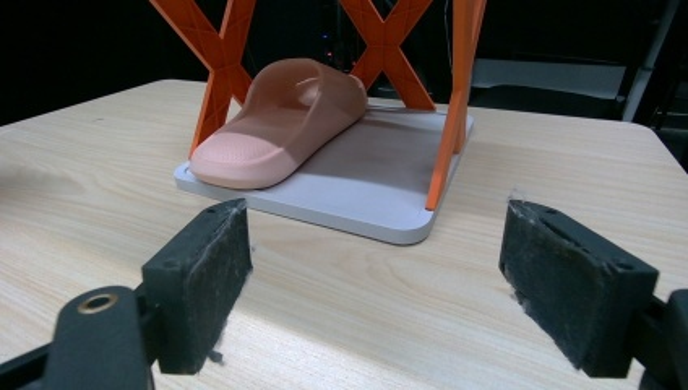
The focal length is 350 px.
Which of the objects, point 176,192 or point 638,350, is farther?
point 176,192

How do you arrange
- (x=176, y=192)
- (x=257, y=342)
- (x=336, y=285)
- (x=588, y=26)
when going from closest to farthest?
(x=257, y=342) < (x=336, y=285) < (x=176, y=192) < (x=588, y=26)

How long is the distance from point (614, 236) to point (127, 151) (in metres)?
0.470

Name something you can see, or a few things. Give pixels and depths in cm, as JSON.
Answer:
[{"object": "grey base plate", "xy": [382, 199], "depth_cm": 27.5}]

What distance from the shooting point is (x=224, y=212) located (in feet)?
0.291

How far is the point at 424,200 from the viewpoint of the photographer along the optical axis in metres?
0.270

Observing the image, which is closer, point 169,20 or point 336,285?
point 336,285

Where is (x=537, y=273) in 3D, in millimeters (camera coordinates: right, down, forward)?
(45, 18, 81)

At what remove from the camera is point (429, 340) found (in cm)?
18.0

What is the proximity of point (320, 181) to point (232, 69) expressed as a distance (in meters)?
0.166

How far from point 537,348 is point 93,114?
0.623 metres

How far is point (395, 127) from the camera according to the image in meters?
0.408

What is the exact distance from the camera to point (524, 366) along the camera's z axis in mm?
166

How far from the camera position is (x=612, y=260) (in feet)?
0.210

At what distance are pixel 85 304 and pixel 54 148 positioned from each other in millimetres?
474

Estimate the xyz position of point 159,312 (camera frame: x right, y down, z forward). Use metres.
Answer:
(-0.034, 0.022, 0.065)

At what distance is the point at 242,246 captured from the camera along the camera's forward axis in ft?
0.302

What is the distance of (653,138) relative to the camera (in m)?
0.382
